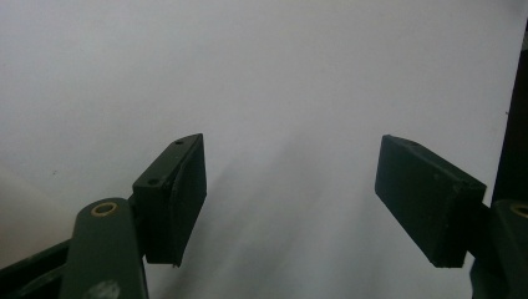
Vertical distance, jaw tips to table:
2.4 cm
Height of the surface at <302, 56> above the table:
0.0 cm
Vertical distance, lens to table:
12.3 cm
